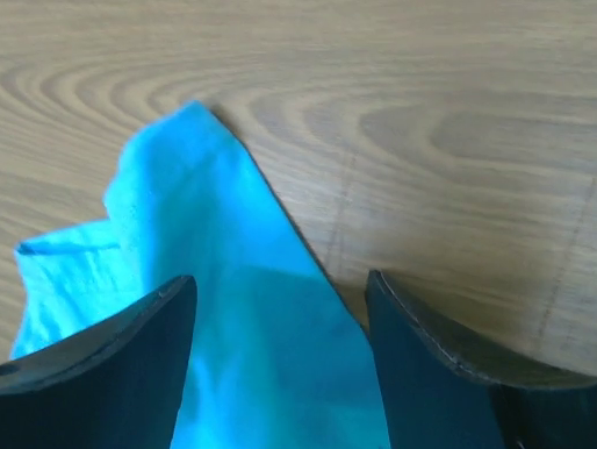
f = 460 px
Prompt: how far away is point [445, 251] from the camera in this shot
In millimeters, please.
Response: Around 144 millimeters

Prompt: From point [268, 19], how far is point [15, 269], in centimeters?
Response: Around 16.5 centimeters

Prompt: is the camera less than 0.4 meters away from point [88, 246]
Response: Yes

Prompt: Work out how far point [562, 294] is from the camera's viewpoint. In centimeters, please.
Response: Around 13.3 centimeters

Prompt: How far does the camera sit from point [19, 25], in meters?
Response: Around 0.209 meters

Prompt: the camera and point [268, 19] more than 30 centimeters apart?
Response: No

